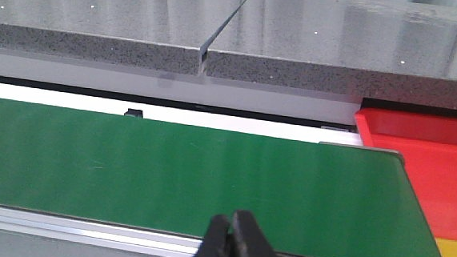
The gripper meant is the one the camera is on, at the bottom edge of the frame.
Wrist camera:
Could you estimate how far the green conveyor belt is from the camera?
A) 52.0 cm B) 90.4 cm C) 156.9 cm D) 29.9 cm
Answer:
D
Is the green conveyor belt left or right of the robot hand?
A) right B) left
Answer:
A
